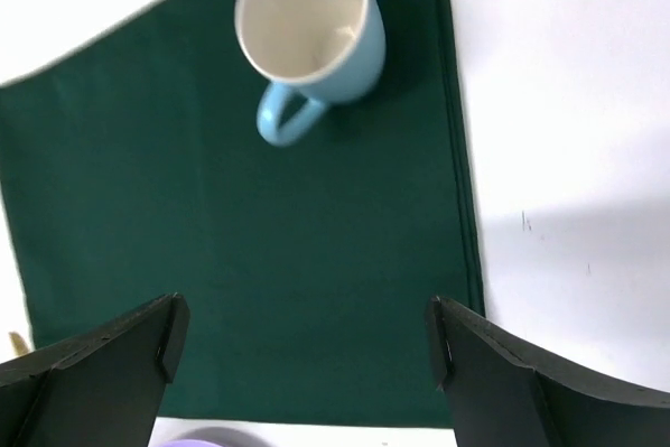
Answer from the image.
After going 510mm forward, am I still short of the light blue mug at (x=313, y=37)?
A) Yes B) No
B) No
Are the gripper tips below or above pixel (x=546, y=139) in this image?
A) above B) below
B) below
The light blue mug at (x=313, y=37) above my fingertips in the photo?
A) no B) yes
B) yes
